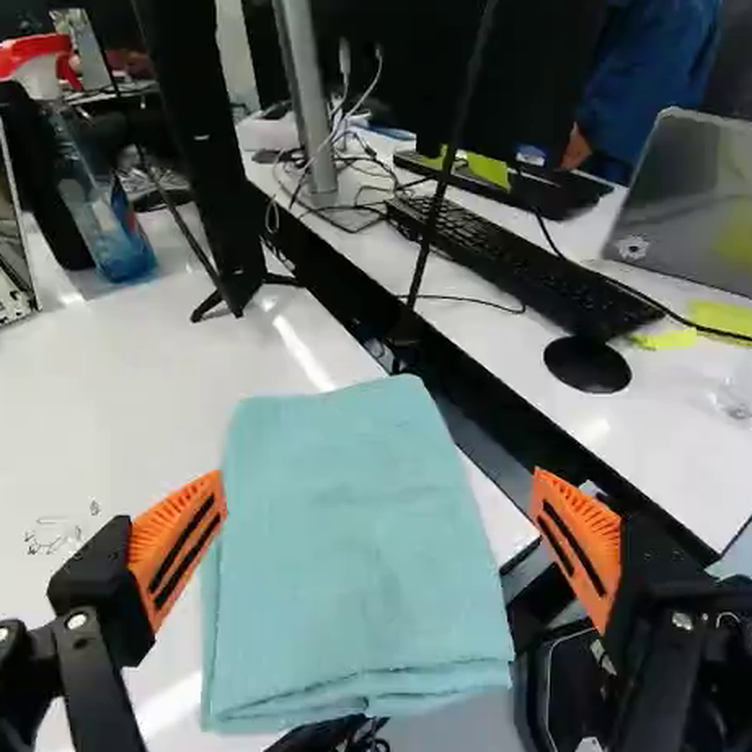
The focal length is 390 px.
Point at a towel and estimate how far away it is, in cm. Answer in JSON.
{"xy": [354, 477], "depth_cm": 32.4}
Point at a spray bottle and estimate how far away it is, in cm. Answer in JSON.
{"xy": [105, 216], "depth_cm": 49.9}
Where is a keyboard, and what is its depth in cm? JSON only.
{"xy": [521, 268], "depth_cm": 51.5}
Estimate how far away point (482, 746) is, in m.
0.79
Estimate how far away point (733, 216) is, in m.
0.44
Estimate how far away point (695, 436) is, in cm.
36.6
